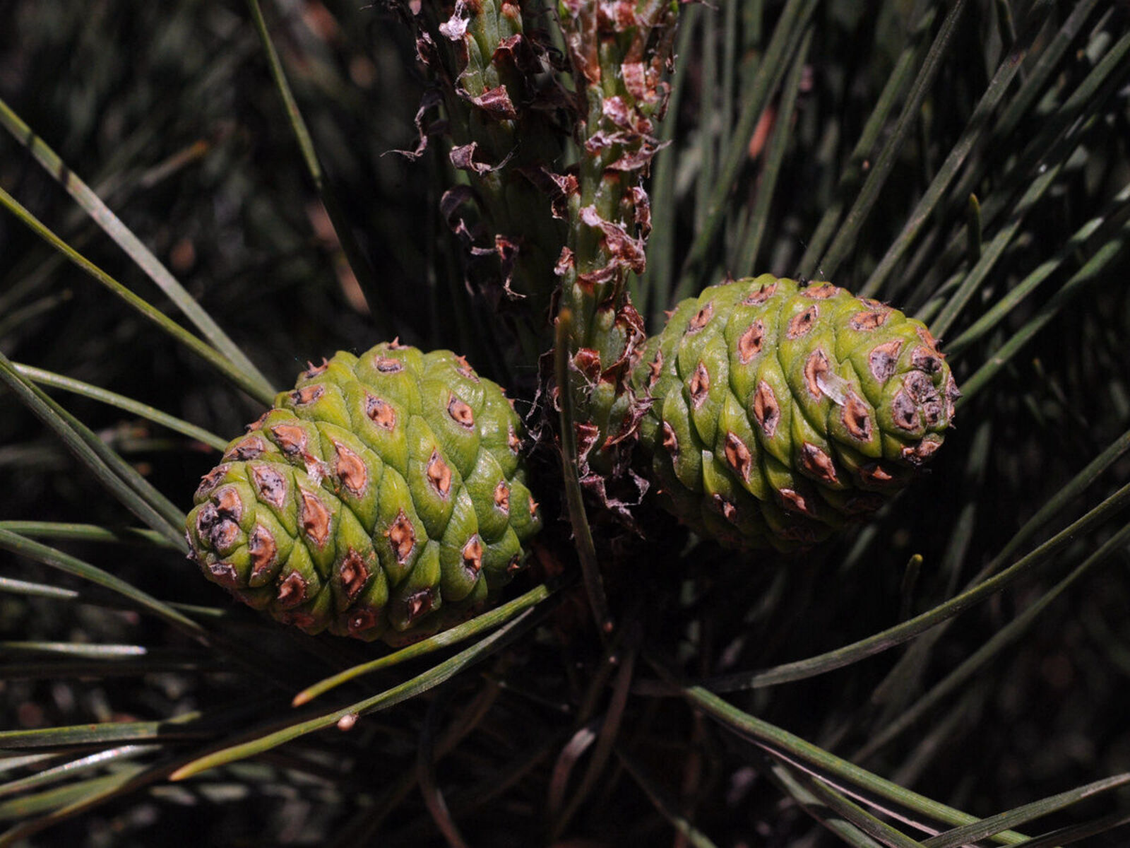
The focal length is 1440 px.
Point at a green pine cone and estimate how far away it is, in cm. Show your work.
Location: (370, 497)
Edges: (190, 555), (519, 450)
Apparent span = √((519 - 190)² + (555 - 450)²) = 345 px
Actual span ≈ 4.7 cm
Distance = focal length × actual span / apparent span = 1440 × 4.7 / 345 = 19.6 cm
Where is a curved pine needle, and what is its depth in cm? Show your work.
Location: (366, 704)
Edges: (173, 779), (536, 620)
Apparent span = √((536 - 173)² + (779 - 620)²) = 396 px
Actual span ≈ 5.1 cm
Distance = focal length × actual span / apparent span = 1440 × 5.1 / 396 = 18.5 cm
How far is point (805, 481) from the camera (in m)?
0.197
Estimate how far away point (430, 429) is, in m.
0.200
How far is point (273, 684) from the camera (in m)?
0.233
